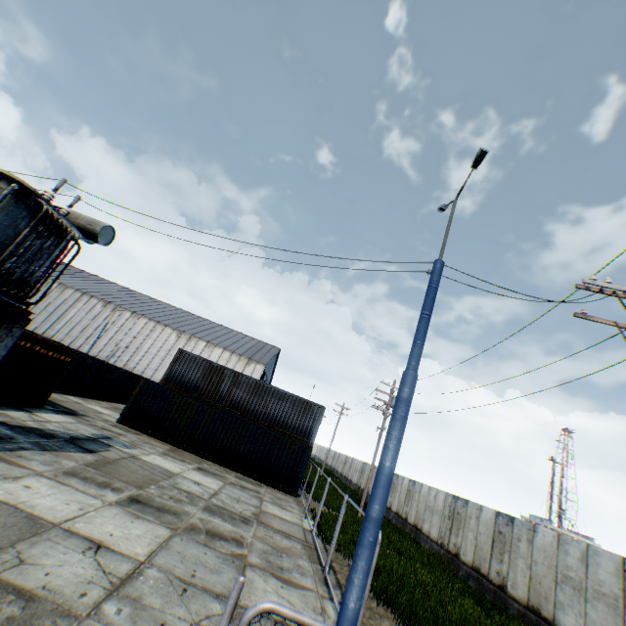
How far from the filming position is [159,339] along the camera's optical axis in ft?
160

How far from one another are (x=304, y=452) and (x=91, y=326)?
4409cm

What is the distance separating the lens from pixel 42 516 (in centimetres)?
638

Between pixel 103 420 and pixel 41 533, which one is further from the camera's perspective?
pixel 103 420

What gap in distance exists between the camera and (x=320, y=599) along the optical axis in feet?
25.2

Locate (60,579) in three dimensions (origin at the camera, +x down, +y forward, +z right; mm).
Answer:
(4171, 4898, -3957)

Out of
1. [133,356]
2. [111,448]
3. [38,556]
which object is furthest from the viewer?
[133,356]

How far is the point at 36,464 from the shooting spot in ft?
28.8

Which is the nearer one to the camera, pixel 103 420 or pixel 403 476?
pixel 103 420

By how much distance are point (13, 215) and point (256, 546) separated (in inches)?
448

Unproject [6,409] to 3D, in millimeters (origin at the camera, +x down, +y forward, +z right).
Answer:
(3963, 12875, -12613)

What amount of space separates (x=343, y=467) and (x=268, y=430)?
33568mm

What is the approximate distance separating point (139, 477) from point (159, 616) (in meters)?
7.30

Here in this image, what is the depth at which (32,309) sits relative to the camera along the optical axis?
47844 millimetres

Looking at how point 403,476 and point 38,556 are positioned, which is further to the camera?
point 403,476

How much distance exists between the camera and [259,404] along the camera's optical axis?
76.9 feet

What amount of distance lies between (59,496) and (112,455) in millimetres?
5578

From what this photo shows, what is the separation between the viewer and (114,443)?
14.5 m

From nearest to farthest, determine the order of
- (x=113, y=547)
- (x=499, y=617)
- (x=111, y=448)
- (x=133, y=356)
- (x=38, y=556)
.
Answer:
(x=38, y=556)
(x=113, y=547)
(x=499, y=617)
(x=111, y=448)
(x=133, y=356)

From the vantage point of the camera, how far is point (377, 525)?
5027mm

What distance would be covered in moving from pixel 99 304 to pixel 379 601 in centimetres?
5544

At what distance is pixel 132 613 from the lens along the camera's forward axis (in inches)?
189

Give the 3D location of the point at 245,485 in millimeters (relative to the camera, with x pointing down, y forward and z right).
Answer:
(9265, 16797, -3648)
